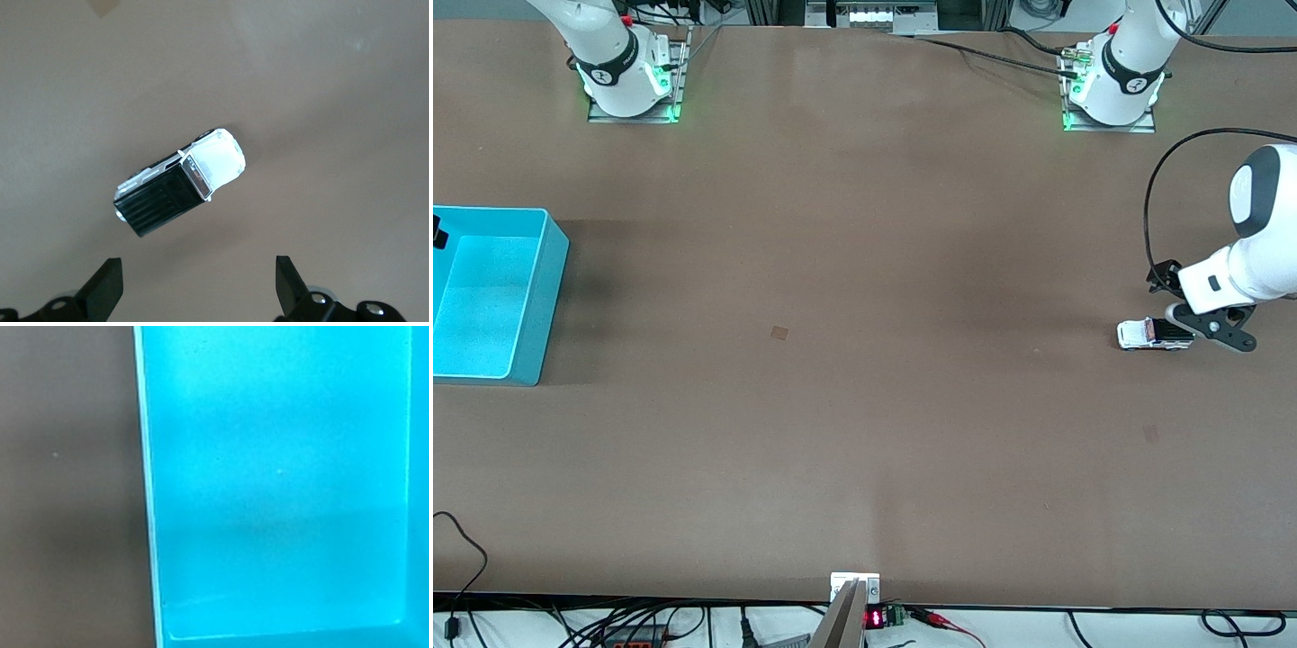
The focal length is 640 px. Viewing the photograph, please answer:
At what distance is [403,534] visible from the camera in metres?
0.59

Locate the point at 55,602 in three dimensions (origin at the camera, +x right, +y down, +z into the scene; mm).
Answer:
(-143, 104, 563)

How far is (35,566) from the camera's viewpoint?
0.55m

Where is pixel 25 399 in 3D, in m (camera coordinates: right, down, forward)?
(-0.157, -0.073, 0.514)

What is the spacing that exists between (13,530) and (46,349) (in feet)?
0.52

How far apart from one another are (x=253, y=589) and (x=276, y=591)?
0.02m

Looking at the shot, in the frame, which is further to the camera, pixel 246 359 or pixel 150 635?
pixel 150 635

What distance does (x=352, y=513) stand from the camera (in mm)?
582

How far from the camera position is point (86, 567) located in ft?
1.83

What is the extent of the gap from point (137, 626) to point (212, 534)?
0.11 m

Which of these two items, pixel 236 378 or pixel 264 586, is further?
pixel 264 586

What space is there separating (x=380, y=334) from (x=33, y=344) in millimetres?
284

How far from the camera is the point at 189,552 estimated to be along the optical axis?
56.9cm

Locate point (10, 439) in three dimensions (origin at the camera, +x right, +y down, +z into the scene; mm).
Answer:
(-171, -40, 520)

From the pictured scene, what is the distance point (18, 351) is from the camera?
50.4 centimetres

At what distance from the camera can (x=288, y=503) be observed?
571 mm

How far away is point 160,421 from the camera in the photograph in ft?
1.76

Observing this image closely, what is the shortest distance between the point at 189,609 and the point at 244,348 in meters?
0.23

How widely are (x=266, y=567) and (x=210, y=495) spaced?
0.276 ft

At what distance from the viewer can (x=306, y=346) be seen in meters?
0.54
